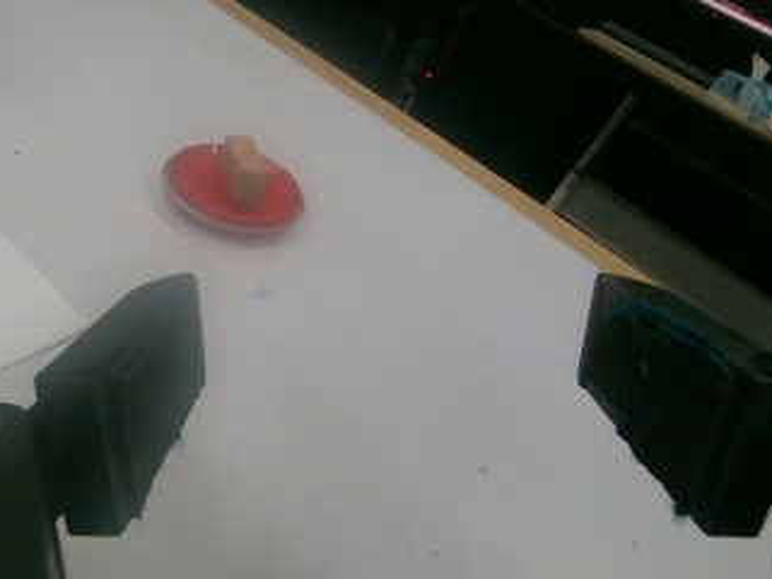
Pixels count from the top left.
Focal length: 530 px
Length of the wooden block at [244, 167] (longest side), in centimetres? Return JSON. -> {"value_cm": 3.8}
